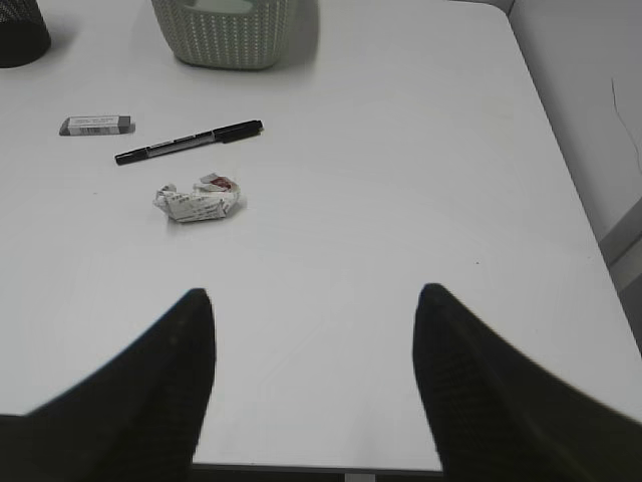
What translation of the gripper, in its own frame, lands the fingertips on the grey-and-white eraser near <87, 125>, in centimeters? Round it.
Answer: The hand-frame displacement from the fingertips to the grey-and-white eraser near <87, 125> is 21 cm left, 3 cm down and 36 cm forward.
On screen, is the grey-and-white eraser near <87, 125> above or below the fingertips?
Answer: In the photo, the grey-and-white eraser near <87, 125> is above the fingertips.
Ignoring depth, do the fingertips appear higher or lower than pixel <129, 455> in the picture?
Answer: In the picture, the fingertips appear higher than pixel <129, 455>.
